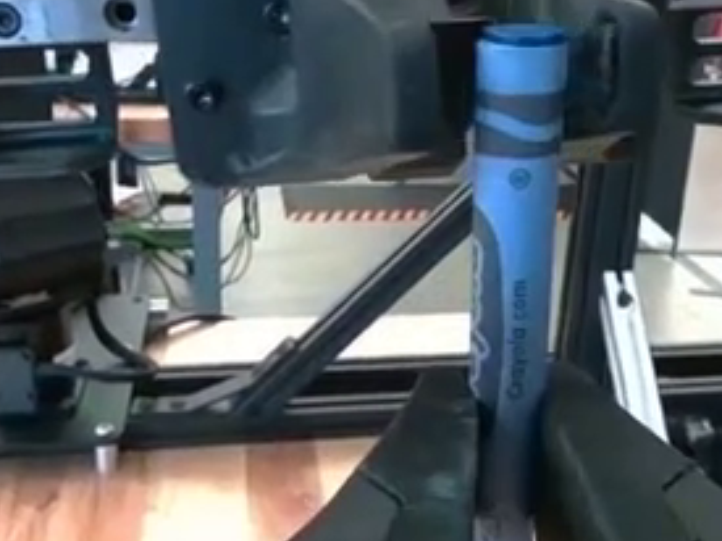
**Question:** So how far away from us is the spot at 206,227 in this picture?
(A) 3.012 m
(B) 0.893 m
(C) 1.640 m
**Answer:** (C)

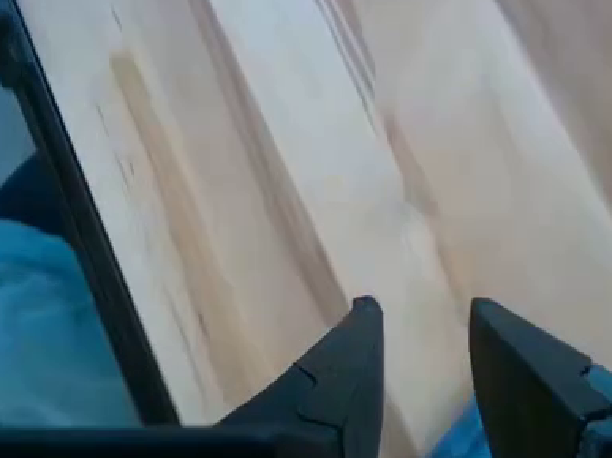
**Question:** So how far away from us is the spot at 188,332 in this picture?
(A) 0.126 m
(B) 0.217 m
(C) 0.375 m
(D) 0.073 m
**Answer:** (B)

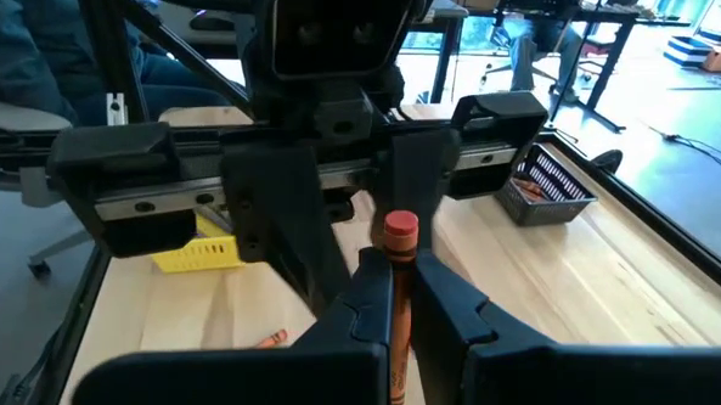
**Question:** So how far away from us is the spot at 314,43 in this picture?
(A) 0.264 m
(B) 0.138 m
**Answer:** (B)

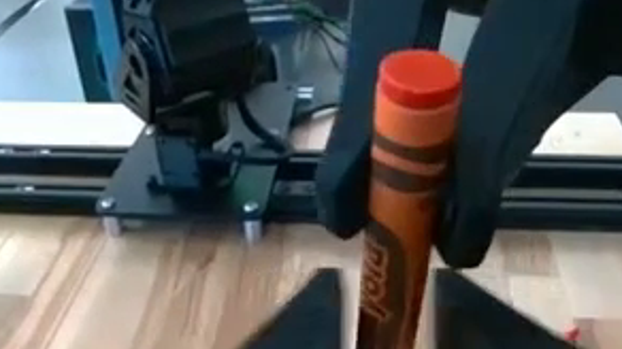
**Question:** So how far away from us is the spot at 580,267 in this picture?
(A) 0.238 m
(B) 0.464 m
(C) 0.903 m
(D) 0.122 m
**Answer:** (B)

